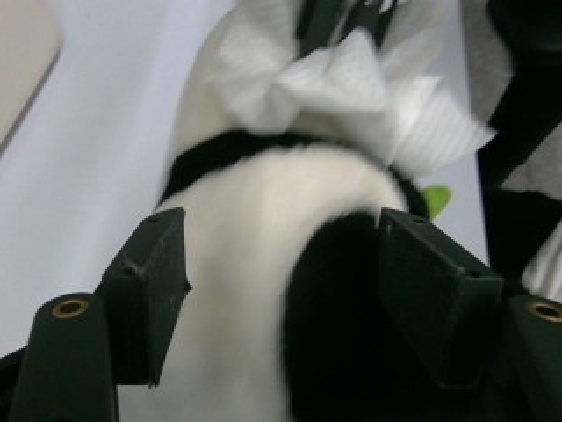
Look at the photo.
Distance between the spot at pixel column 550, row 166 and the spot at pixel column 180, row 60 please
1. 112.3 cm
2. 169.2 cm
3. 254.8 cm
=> 1
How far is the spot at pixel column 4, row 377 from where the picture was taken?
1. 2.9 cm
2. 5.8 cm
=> 2
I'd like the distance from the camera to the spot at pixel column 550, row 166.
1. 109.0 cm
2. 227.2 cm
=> 1
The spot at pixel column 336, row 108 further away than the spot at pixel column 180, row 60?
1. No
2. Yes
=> 1
